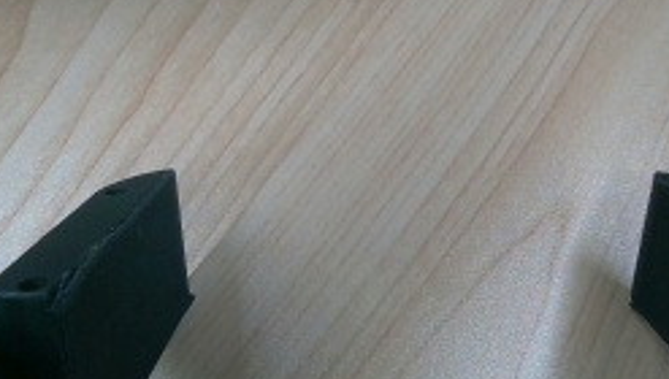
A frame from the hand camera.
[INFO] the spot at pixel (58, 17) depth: 134mm.
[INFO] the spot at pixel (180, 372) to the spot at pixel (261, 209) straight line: 32mm.
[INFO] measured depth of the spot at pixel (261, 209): 110mm.
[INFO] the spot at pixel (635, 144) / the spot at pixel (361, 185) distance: 55mm.
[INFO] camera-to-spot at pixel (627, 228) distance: 105mm.
